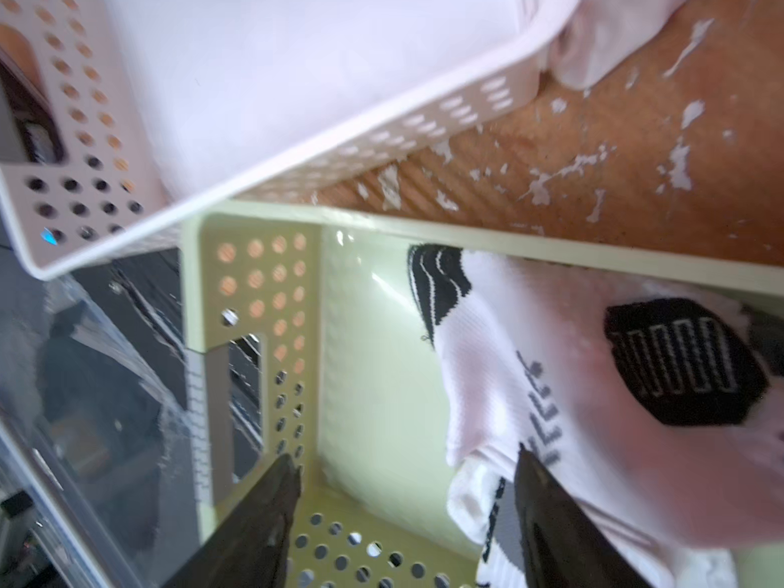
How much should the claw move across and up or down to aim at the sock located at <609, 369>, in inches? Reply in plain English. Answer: The offset is 2.6 in to the right and 0.5 in up.
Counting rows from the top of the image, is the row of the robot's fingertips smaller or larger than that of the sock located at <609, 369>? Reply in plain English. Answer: The row number is larger for the robot's fingertips.
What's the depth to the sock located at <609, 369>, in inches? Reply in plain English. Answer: Estimated at 4.4 in.
